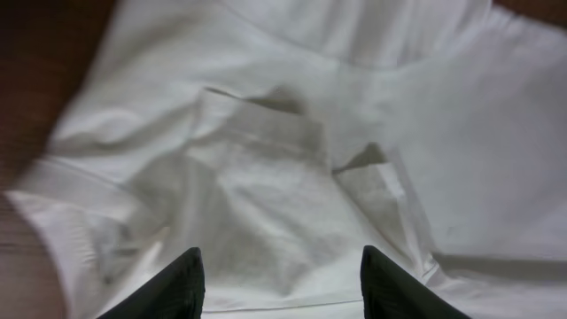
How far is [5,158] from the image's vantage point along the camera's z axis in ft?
0.483

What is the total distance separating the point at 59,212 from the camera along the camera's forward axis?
15.7 centimetres

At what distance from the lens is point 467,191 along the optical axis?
0.213 metres

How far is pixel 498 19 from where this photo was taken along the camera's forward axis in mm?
191

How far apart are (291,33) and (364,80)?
0.053 meters

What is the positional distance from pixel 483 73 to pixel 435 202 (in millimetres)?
96

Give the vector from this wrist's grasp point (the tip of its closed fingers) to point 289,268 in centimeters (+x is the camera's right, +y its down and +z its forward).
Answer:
(0.4, 3.8, 9.7)

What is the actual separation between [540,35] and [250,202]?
23.2cm

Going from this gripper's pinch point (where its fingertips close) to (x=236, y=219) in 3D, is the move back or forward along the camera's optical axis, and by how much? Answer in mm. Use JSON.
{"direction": "forward", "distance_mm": 84}

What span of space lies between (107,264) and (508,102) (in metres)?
0.288

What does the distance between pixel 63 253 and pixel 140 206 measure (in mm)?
50

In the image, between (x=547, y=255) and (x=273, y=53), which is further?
(x=547, y=255)

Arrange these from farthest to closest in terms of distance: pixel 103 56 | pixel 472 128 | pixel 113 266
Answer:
pixel 472 128, pixel 113 266, pixel 103 56

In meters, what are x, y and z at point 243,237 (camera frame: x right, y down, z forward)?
(-0.027, 0.049, 0.182)

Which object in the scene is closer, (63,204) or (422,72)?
(63,204)

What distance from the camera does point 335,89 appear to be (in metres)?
0.177

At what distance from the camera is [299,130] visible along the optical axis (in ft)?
0.582

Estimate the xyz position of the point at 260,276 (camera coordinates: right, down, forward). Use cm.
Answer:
(-1.6, 7.7, 18.9)

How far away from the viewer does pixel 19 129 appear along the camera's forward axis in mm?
146

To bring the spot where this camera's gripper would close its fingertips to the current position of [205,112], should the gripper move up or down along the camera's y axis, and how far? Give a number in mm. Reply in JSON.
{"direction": "up", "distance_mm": 61}

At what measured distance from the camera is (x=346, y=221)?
0.194 metres

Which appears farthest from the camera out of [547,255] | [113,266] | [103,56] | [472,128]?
[547,255]

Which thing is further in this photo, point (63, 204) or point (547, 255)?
point (547, 255)

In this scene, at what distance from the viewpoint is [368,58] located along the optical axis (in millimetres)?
178

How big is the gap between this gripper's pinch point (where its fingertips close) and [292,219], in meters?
0.092

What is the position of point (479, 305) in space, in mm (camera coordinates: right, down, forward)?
(163, 121, 238)

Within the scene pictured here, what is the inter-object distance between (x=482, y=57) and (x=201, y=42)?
0.603 feet
